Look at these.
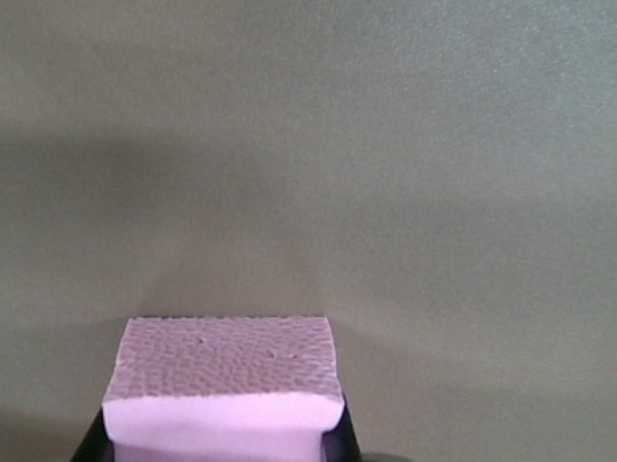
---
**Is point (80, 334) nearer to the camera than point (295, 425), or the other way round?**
Point (295, 425).

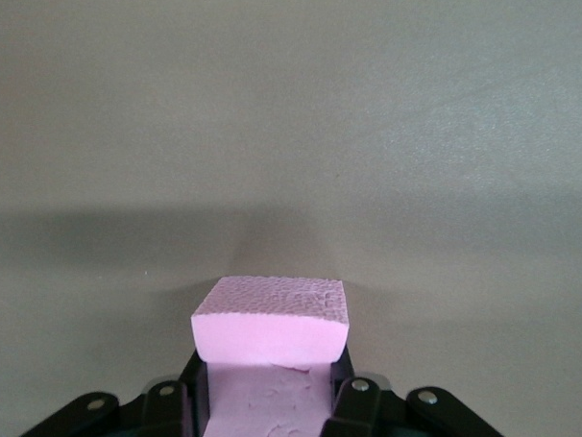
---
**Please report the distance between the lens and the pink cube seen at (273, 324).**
Approx. 5.1 in.

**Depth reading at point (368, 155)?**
Approx. 7.1 in.

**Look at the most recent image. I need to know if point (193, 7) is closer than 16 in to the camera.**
Yes.

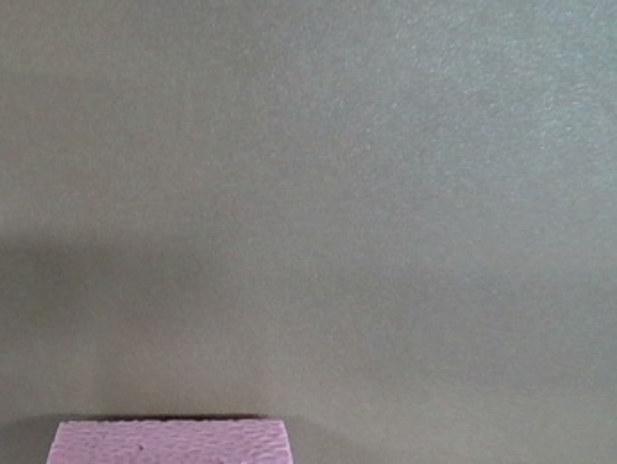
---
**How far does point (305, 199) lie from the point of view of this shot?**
Approx. 7.5 in.

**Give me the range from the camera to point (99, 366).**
Approx. 7.4 in.

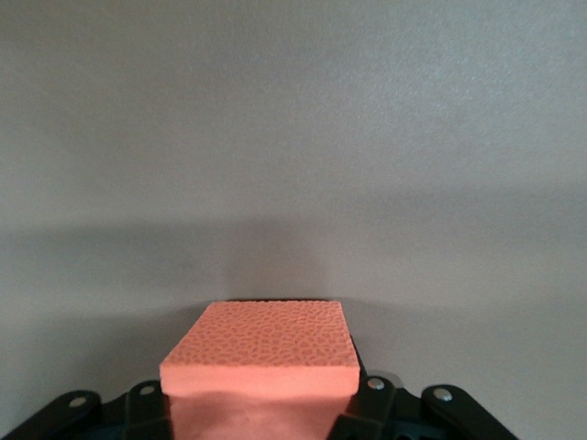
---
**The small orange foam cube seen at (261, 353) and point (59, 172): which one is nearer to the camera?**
The small orange foam cube seen at (261, 353).

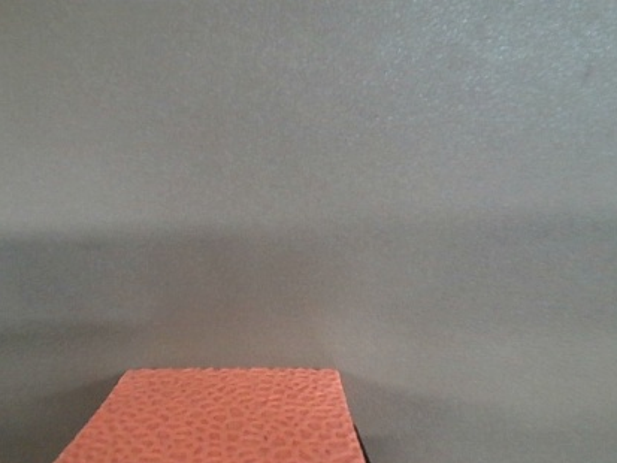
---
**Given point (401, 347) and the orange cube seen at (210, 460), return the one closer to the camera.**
The orange cube seen at (210, 460).

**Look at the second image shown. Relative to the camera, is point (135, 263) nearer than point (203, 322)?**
No.

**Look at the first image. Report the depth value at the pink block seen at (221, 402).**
Approx. 5.2 in.

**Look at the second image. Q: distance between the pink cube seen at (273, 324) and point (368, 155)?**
Approx. 3.8 in.

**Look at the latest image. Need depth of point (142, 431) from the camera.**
Approx. 4.6 in.

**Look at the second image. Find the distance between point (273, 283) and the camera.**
Approx. 6.8 in.

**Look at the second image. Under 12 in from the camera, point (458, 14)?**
Yes.

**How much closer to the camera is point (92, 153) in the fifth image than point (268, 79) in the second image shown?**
1.2 in.

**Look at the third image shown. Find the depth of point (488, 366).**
Approx. 8.0 in.

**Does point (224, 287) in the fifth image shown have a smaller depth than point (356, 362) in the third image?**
Yes.

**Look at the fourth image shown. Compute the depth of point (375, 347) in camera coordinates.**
Approx. 6.8 in.

